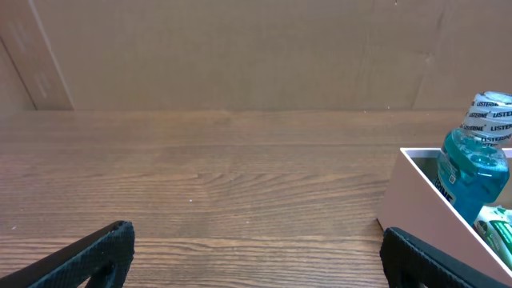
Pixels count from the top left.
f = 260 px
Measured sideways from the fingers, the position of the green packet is 0.254 m to the right.
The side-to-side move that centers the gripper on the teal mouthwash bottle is 0.167 m to the right.
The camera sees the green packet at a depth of 0.275 m.
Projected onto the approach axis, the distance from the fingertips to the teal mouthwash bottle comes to 0.097 m.
